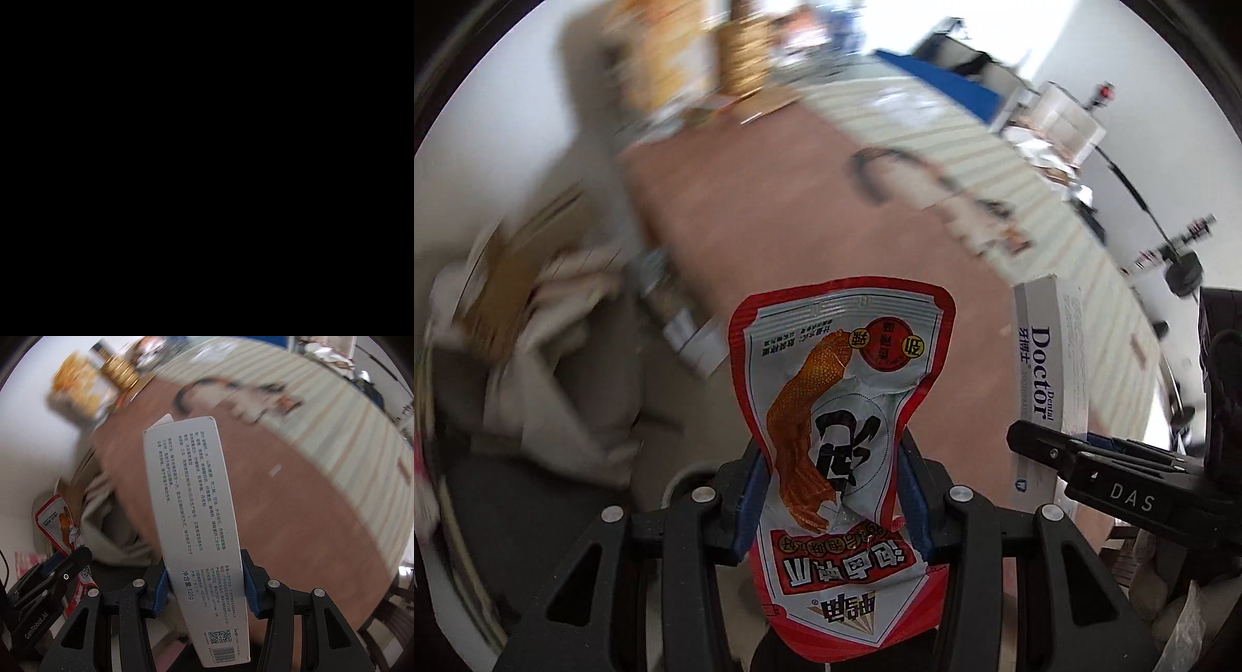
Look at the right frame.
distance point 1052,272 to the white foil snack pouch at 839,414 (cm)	52.3
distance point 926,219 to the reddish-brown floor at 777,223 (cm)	20.7
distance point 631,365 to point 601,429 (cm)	15.5
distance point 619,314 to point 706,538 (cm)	67.0
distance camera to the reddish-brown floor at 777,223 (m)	0.359
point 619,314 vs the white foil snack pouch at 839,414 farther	point 619,314
